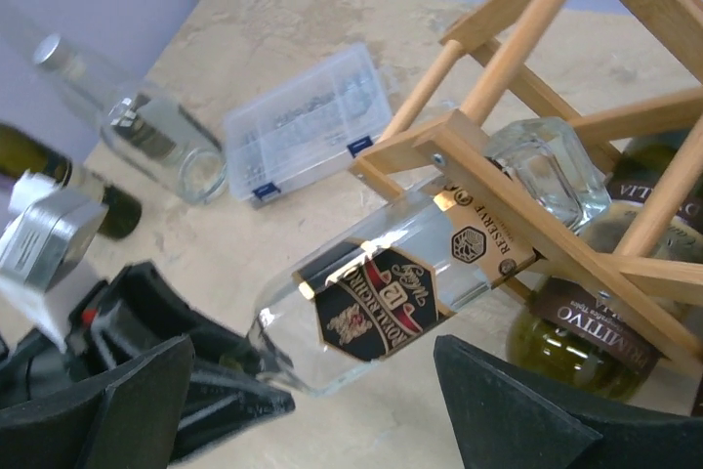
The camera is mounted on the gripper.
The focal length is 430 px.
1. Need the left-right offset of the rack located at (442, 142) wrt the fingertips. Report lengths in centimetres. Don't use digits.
Five centimetres right.
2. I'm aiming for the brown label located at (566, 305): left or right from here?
Right.
